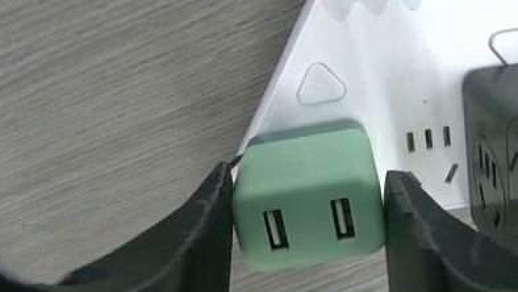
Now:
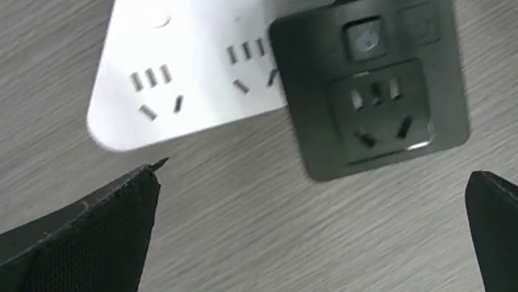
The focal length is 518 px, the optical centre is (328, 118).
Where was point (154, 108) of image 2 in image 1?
moved
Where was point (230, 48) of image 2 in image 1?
moved
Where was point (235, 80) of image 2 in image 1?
moved
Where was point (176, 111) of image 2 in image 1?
moved
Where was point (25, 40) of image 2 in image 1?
[82, 38]
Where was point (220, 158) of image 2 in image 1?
hidden
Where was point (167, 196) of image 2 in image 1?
hidden
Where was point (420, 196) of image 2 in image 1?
out of view
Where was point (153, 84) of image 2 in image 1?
moved
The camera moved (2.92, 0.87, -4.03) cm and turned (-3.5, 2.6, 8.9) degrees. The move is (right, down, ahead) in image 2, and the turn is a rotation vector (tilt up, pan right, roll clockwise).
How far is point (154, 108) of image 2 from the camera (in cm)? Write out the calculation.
In image 1: it moved, so can't triangulate
Estimated depth ≈ 21.9 cm
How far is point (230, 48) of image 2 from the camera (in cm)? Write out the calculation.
In image 1: it moved, so can't triangulate
Estimated depth ≈ 21.1 cm
